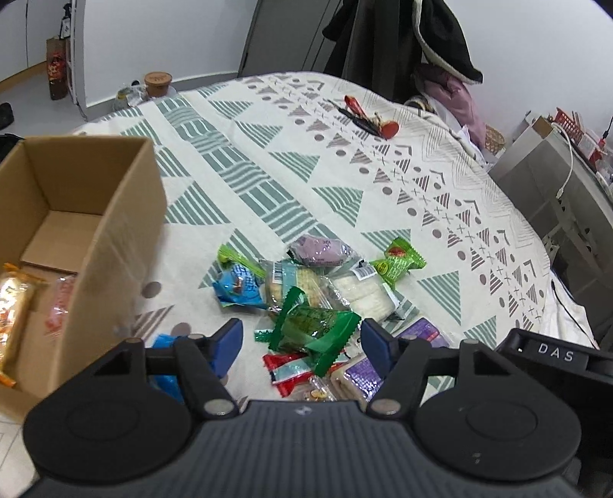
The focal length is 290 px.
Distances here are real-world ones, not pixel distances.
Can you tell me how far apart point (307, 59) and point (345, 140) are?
1.032m

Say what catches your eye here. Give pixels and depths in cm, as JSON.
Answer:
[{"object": "brown cardboard box", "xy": [115, 215], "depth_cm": 13.9}, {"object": "green wrapper", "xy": [314, 326], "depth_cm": 19.0}]

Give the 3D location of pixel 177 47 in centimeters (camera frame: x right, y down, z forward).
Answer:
(-61.2, -101.4, 101.8)

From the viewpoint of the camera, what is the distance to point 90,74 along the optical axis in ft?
2.579

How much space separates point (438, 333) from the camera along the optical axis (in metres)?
0.235

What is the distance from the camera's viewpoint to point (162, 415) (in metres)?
0.051

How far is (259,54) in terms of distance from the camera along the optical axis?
1.291 meters

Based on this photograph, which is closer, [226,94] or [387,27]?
[226,94]

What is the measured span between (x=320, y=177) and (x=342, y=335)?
0.764ft

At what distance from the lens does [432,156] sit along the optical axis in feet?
1.689

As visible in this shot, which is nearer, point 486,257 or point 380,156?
point 486,257

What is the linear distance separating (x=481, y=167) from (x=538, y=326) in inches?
14.50

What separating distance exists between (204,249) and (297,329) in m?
0.119

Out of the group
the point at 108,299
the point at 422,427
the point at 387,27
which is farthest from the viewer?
the point at 387,27

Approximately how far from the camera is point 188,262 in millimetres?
239

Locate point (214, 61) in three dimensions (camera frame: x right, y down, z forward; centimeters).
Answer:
(-48.5, -106.6, 124.7)

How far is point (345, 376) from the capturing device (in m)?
0.191

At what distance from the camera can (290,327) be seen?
0.653 ft
